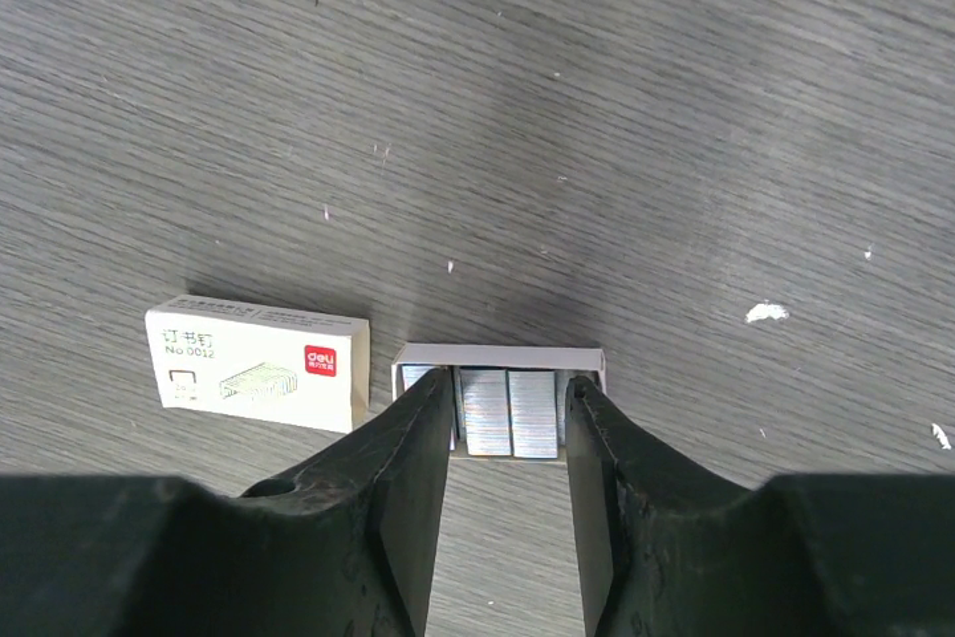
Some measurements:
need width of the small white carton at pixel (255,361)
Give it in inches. 1.2
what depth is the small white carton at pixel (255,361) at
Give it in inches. 5.9
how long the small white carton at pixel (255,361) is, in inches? 2.2
